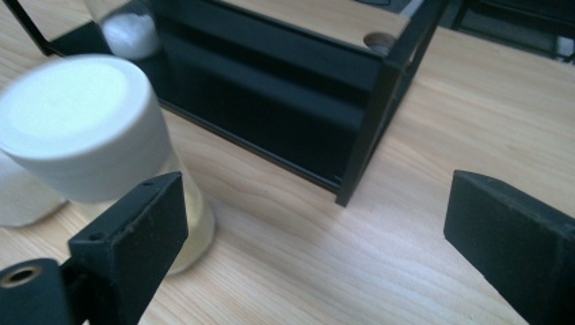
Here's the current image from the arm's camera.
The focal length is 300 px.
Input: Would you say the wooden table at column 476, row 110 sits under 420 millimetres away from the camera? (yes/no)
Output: Yes.
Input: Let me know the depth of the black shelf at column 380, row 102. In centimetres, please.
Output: 15.6 centimetres, roughly.
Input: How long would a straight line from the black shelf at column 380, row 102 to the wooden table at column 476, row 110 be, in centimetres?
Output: I'd say 22.6 centimetres.
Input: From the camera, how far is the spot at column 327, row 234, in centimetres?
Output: Approximately 22.4 centimetres.
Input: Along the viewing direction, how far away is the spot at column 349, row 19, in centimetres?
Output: Around 43.0 centimetres.
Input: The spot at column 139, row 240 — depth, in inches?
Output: Looks like 2.6 inches.
